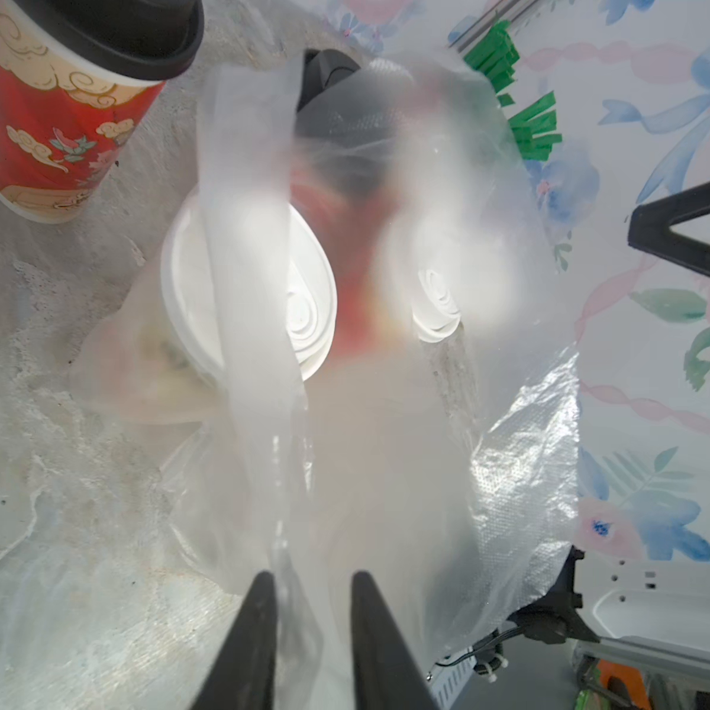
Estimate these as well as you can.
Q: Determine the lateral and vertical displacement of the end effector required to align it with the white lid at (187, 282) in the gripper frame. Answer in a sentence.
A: You'd go 0.051 m left and 0.044 m up.
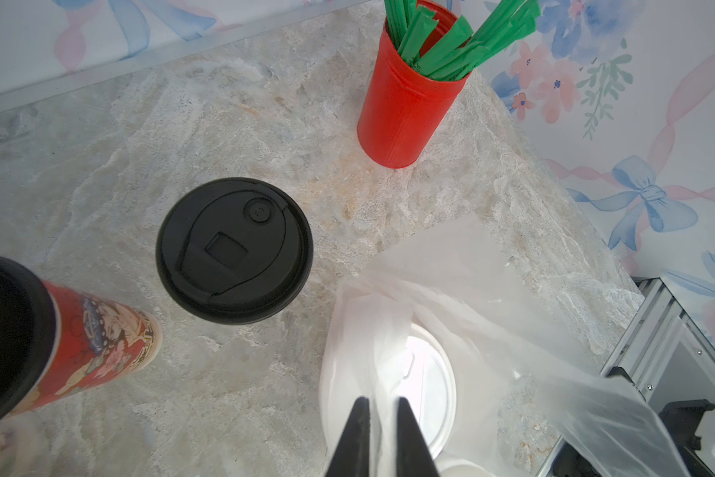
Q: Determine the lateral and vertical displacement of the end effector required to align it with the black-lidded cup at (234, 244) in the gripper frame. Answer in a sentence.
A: You'd go 0.089 m left and 0.018 m up.
